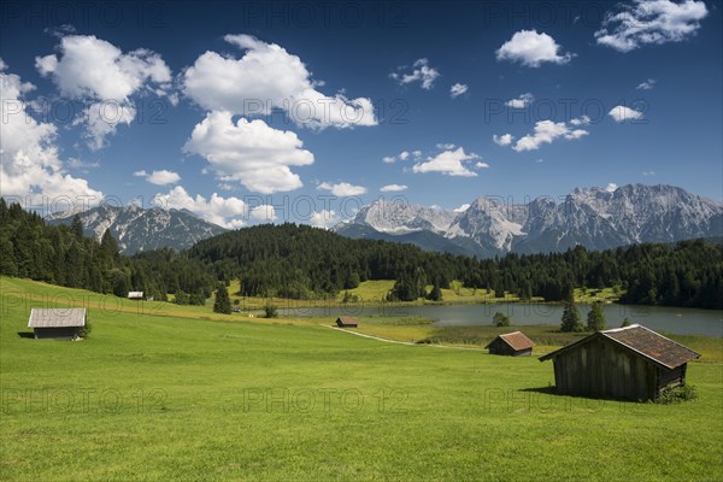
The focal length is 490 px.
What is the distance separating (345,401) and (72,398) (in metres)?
17.7

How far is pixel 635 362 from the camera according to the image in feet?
109

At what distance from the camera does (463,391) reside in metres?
36.2

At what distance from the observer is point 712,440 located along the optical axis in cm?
2089

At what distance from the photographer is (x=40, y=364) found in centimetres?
4759

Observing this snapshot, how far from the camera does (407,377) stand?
4491 centimetres

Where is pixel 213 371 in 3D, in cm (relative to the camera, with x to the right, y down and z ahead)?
(-1447, 1281, 4806)

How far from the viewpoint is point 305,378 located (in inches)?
1708

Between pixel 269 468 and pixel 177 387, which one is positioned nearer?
pixel 269 468

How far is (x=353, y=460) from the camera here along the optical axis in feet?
57.4

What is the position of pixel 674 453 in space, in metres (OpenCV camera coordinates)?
(11.88, 8.08, 18.62)

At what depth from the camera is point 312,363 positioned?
57.2 meters

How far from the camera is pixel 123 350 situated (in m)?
59.6

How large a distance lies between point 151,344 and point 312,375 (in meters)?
29.9

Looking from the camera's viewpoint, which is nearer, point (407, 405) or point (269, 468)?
point (269, 468)

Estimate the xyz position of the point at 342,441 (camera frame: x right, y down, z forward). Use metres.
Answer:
(-0.77, 8.23, 20.12)

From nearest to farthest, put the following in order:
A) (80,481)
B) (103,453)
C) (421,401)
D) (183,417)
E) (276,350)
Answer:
(80,481) < (103,453) < (183,417) < (421,401) < (276,350)

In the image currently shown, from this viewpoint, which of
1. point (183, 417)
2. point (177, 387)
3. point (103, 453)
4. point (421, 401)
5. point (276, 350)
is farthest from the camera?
point (276, 350)

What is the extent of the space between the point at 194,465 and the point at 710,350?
87386mm

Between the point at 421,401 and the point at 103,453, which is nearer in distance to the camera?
the point at 103,453

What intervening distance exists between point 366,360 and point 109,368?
29202 mm

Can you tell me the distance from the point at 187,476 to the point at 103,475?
9.32ft

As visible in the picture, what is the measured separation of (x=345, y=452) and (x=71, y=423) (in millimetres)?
14812
